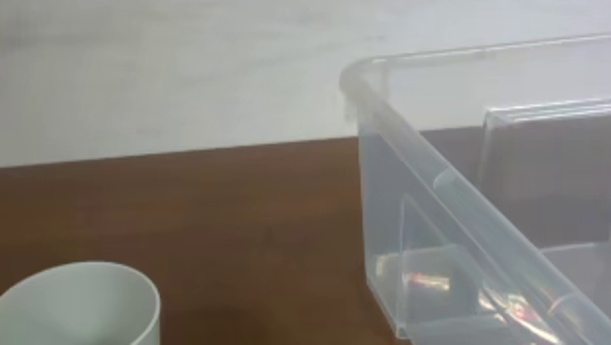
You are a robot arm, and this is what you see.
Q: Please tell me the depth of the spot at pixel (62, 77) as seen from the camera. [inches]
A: 22.7 in
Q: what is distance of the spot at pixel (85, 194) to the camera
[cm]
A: 54.3 cm
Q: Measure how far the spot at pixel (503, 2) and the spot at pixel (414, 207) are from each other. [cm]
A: 36.9 cm
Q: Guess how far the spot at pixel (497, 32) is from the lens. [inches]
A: 24.9 in
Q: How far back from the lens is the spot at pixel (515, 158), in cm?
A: 42.4 cm
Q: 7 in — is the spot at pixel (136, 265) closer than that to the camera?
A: no
